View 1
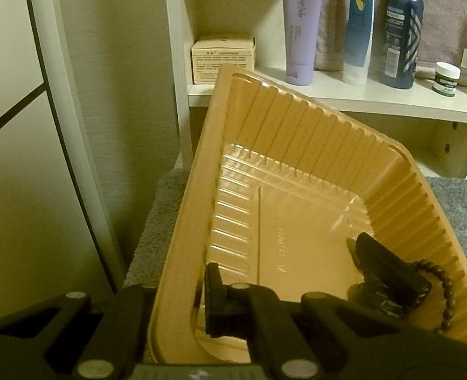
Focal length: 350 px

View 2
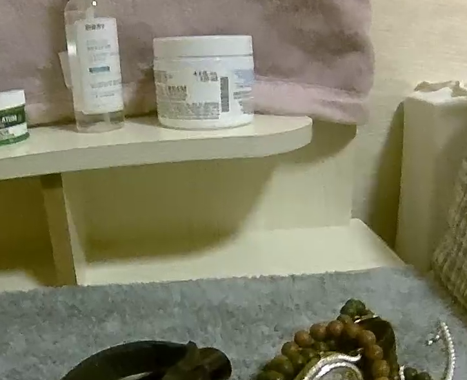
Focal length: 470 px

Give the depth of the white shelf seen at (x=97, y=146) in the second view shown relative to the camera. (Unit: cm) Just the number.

26.0

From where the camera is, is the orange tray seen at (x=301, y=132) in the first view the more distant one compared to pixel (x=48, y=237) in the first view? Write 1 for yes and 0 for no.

0

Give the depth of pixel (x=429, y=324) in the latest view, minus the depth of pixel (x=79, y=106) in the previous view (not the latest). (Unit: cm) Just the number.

-14.7

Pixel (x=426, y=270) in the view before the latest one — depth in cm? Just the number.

22.4

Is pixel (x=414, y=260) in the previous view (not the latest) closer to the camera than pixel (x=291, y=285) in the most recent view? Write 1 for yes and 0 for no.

1

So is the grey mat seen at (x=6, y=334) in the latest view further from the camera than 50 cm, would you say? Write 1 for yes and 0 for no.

0

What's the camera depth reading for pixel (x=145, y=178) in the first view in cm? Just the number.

50.0

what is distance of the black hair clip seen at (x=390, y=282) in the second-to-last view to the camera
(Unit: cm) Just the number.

22.5

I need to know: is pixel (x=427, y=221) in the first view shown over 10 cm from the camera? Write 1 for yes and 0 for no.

1

